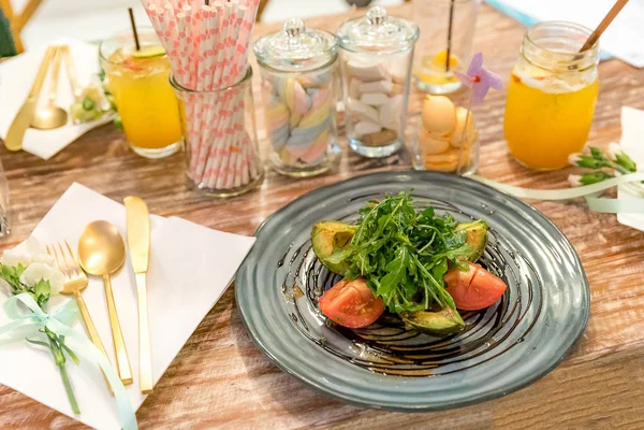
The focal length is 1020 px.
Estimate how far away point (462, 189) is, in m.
0.89
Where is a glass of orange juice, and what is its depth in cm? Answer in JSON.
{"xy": [551, 96], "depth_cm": 89.4}
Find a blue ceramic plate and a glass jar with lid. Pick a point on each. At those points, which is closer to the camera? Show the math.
Blue ceramic plate: at (399, 349), depth ≈ 75.0 cm
Glass jar with lid: at (299, 98), depth ≈ 89.2 cm
Comparison: 75.0 < 89.2
Answer: blue ceramic plate
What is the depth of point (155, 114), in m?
0.95
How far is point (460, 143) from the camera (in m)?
0.91
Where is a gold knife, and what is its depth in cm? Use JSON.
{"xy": [141, 271], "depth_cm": 81.4}
